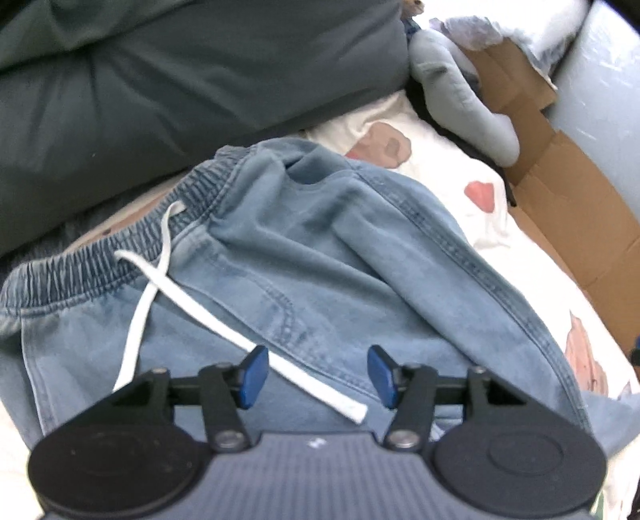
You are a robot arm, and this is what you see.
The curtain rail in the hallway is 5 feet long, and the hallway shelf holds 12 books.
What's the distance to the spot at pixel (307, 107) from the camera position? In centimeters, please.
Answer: 30.4 cm
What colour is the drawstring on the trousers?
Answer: White
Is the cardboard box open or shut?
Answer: Open
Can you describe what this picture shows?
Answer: A gripper with blue-tipped fingers is above a pair of blue denim trousers with an elastic waist, lying on a patterned white sheet beside dark grey bedding and a cardboard box.
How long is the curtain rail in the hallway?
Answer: The curtain rail in the hallway is 5 feet long.
